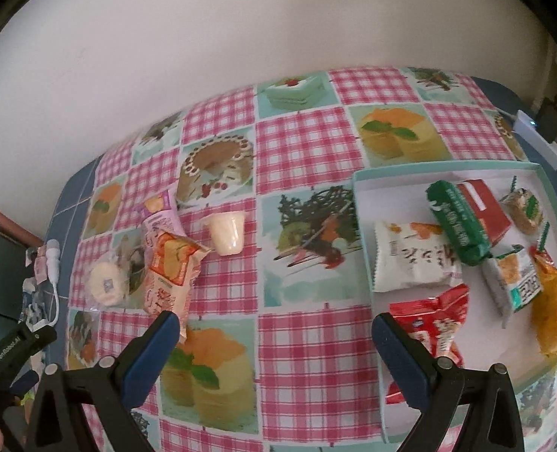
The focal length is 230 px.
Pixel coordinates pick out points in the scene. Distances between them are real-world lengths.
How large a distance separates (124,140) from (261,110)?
0.330 metres

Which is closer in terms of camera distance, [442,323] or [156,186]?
[442,323]

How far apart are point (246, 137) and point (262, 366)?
0.872ft

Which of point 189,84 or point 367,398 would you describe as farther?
point 189,84

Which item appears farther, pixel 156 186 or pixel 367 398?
pixel 156 186

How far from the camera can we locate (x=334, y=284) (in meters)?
0.186

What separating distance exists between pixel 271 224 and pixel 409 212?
0.135 meters

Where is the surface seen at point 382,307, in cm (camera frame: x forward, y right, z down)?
(16.0, 8.1, 6.2)

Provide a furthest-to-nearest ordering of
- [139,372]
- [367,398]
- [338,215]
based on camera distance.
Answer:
[338,215] > [367,398] > [139,372]

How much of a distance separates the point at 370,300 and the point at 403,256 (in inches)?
1.76

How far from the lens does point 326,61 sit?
12.38 inches

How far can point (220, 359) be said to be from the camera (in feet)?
0.589

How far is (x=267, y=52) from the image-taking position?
0.303 metres

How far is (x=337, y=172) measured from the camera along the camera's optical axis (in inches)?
9.22

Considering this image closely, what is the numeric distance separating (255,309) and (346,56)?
0.401 metres

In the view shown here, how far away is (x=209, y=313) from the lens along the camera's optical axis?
20.2cm

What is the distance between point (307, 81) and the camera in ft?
0.986

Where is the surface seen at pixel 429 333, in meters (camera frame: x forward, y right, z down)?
(0.112, 0.097, 0.066)

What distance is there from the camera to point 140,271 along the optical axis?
0.248m

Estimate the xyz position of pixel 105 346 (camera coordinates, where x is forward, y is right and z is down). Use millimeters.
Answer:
(213, -230, 154)

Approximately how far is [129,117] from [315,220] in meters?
0.453

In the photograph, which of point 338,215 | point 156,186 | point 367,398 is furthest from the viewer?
point 156,186

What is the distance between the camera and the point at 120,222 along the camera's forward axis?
300 millimetres
